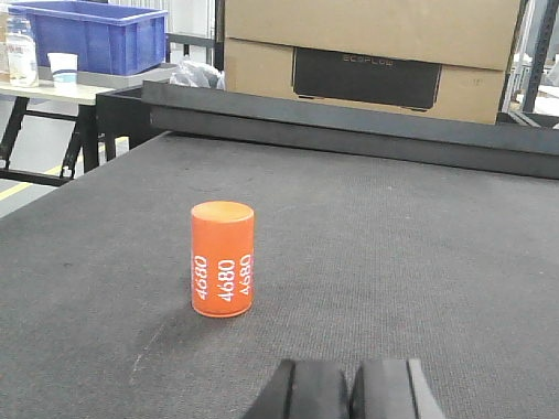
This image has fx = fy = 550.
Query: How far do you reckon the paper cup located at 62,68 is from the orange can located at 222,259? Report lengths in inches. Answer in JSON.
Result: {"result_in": 52.2}
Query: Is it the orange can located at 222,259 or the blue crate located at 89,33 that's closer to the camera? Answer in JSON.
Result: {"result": "orange can"}
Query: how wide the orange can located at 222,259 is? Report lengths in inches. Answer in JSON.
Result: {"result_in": 1.8}
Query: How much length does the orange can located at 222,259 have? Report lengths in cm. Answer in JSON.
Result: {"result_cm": 8.9}
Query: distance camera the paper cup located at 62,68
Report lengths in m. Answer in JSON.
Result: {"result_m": 1.455}
